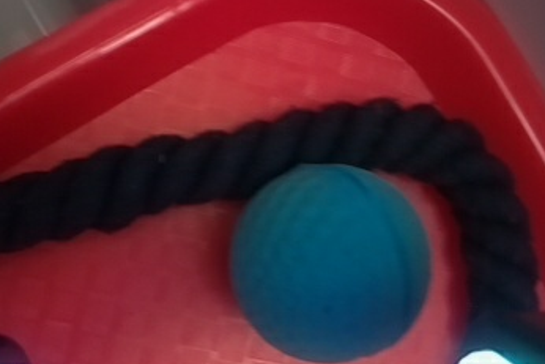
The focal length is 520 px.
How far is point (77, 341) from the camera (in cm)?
12.1
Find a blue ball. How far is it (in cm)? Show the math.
Position in the image: (329, 262)
Edge pixels: (232, 264), (430, 264)
Size in pixels = 430 - 232 = 198 px
Actual size: about 4.0 cm
Distance from the camera = focal length * actual size / size in pixels = 520 * 4.0 / 198 = 10.5 cm
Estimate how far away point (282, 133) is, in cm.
12.2
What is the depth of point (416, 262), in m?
0.102
